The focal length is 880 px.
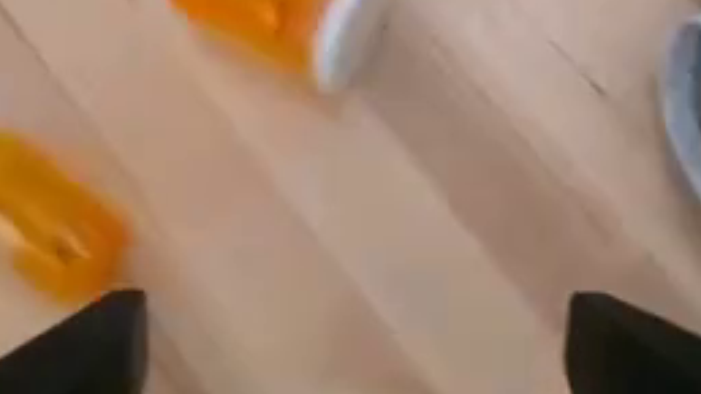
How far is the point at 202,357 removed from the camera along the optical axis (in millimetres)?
325

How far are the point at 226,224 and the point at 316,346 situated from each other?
0.056 metres

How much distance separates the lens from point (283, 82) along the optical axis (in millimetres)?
330

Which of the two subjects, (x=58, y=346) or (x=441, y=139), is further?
(x=441, y=139)

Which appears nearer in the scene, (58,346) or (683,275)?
(58,346)

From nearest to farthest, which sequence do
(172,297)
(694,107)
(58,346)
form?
(58,346), (694,107), (172,297)

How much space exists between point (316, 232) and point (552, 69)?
10.3 cm

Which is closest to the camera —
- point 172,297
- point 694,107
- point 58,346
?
point 58,346

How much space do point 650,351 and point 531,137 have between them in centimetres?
23.5

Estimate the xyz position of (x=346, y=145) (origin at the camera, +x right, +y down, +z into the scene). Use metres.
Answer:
(-0.002, -0.019, 0.325)

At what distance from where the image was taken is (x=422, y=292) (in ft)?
1.044

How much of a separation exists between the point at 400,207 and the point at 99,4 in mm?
144

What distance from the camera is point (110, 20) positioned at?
34.0cm

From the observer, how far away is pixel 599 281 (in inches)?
12.28

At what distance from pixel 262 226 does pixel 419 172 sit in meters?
0.061

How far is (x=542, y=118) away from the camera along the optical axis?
318 millimetres

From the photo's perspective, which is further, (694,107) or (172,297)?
(172,297)

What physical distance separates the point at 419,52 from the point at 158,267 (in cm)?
12.6

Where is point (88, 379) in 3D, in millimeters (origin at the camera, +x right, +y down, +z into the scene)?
(-24, 17, 79)

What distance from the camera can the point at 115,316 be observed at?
0.093m

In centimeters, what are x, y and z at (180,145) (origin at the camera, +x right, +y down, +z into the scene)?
(-6.6, -2.0, 33.2)

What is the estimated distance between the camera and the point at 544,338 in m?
0.312

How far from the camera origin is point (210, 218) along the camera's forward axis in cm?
32.9
